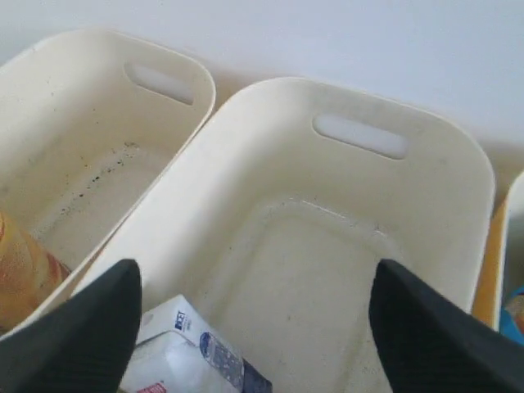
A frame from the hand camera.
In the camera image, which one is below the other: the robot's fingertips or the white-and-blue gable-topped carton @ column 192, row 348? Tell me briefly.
In the camera image, the white-and-blue gable-topped carton @ column 192, row 348 is below the robot's fingertips.
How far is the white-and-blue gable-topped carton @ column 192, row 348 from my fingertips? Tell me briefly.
Roughly 14 cm.
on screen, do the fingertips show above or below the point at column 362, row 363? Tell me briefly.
In the image, the fingertips are above the point at column 362, row 363.
